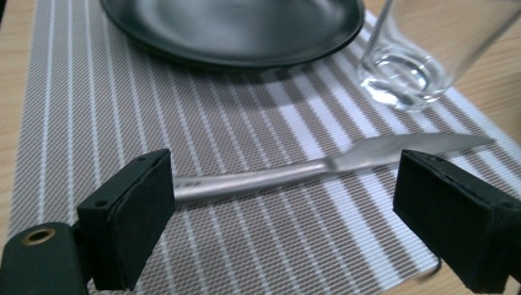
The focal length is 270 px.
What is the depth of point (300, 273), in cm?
12.3
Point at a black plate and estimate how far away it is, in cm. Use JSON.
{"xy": [232, 33], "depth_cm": 21.9}
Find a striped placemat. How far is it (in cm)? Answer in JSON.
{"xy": [311, 237], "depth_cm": 13.3}
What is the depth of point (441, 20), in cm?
14.4
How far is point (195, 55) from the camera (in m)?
0.16
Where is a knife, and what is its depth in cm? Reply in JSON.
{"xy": [375, 151], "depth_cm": 16.8}
